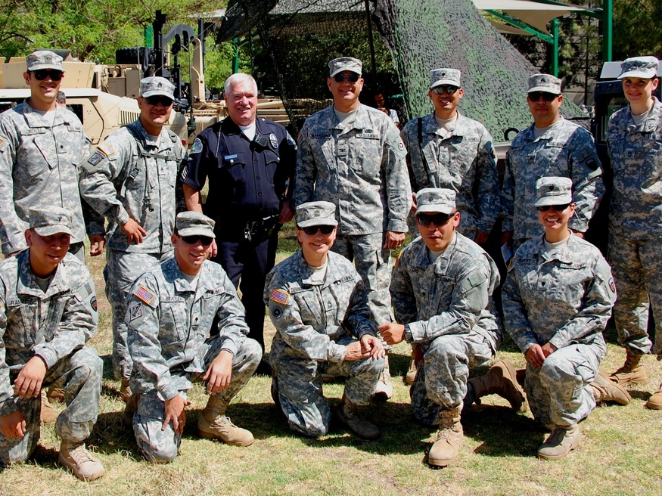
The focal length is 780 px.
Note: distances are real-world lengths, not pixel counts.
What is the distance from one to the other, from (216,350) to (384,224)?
1.34 meters

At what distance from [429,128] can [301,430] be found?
1941mm

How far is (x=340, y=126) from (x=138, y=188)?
3.87 feet

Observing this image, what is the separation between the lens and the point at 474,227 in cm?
464

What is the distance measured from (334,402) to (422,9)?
4.36 metres

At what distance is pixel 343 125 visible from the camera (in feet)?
14.5

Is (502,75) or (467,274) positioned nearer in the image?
(467,274)

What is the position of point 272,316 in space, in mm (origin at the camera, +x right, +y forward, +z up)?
(-292, 3902, -344)

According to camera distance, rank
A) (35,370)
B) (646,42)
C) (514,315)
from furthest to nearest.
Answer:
(646,42)
(514,315)
(35,370)

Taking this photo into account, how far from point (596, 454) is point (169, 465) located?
78.5 inches

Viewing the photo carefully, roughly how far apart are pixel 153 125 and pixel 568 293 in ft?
7.82

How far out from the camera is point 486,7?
14.2 meters

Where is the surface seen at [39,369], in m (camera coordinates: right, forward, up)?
(-1.23, 3.29, -0.51)

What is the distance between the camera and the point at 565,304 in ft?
12.4

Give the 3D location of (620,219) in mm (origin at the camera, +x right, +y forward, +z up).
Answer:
(1657, 4421, 162)

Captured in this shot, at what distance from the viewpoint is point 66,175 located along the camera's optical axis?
4.33 m

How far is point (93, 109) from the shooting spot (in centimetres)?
1127

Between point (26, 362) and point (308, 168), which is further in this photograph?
point (308, 168)

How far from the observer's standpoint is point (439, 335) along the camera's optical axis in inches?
149

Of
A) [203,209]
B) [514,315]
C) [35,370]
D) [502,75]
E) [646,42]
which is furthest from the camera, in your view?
[646,42]

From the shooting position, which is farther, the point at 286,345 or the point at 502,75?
the point at 502,75

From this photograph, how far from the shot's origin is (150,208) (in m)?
4.32

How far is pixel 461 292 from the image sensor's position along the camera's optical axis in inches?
151
